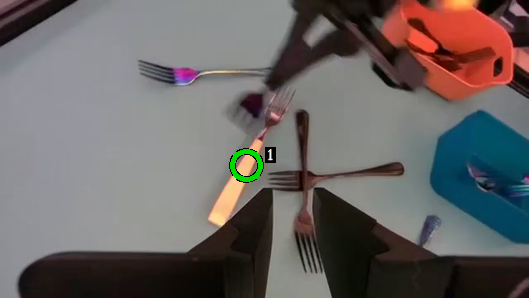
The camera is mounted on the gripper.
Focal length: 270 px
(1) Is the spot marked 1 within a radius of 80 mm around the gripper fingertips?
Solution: No.
